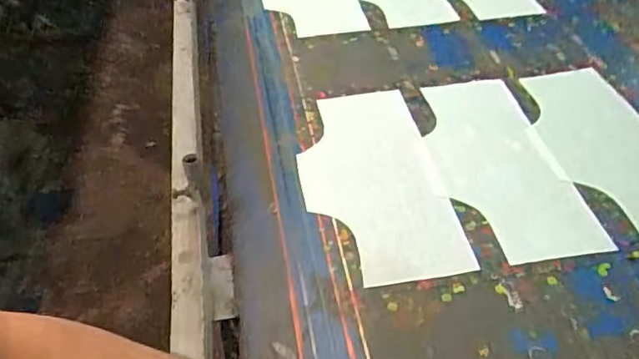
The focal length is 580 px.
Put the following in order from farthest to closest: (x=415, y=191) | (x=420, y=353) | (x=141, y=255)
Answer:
1. (x=141, y=255)
2. (x=415, y=191)
3. (x=420, y=353)

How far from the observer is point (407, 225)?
65.2 cm

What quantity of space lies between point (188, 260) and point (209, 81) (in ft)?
1.372

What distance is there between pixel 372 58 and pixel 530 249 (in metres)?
0.413

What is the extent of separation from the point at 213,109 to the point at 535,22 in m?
0.579

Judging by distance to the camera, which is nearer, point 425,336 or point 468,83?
point 425,336

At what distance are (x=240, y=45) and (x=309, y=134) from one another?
0.283m

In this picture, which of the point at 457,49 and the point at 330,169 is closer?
the point at 330,169

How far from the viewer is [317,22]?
1171mm

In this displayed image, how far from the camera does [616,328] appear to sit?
557 mm

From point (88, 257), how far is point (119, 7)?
4.385ft

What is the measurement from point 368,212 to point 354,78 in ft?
0.907

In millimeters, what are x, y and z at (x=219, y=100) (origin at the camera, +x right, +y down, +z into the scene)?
(-161, -127, 937)

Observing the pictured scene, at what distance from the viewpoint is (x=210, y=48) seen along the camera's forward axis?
97.7 centimetres

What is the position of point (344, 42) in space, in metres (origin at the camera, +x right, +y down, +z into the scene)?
(0.042, -0.223, 0.946)

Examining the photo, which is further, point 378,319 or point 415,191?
point 415,191

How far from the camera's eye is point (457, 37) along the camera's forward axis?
96.7 cm

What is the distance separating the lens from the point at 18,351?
355mm

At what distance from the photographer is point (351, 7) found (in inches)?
46.30

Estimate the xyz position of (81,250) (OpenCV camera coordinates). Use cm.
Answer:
(-73.9, 21.9, 179.9)

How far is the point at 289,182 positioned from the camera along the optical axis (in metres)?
0.703

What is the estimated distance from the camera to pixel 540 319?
0.562 metres

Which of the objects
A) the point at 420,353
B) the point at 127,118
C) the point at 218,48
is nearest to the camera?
the point at 420,353
